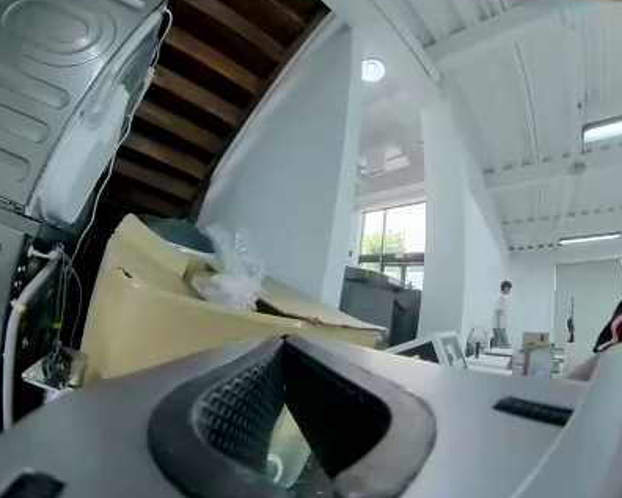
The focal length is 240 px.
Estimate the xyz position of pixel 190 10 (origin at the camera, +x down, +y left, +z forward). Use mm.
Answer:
(-1365, 643, 850)

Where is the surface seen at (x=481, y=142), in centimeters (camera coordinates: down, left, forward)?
(-110.9, -190.6, 221.5)

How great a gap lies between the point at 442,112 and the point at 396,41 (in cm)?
65.2

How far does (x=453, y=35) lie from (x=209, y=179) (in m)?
2.186

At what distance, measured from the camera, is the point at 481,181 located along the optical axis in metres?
2.655

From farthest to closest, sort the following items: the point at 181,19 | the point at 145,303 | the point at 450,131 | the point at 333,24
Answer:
the point at 450,131 → the point at 333,24 → the point at 181,19 → the point at 145,303

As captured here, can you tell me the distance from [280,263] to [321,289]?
260mm

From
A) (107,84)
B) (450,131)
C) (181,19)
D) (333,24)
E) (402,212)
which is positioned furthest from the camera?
(402,212)

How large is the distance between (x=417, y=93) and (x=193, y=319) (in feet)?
6.503

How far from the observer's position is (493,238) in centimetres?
390.0

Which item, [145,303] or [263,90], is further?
[263,90]

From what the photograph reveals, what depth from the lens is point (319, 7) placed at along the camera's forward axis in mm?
1066

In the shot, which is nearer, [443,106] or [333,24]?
[333,24]

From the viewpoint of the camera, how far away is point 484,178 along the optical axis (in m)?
2.747

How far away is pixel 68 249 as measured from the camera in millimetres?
537

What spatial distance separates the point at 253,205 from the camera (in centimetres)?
132.4

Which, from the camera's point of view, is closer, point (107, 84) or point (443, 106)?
point (107, 84)

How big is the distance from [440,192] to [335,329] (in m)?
1.397

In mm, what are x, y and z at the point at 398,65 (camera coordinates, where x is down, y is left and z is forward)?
(-1203, -625, 1298)

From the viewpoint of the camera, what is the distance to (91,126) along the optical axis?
0.419 meters

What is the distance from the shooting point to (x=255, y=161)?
1506 mm

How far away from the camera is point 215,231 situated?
1.594ft

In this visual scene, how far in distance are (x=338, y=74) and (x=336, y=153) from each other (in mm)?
554
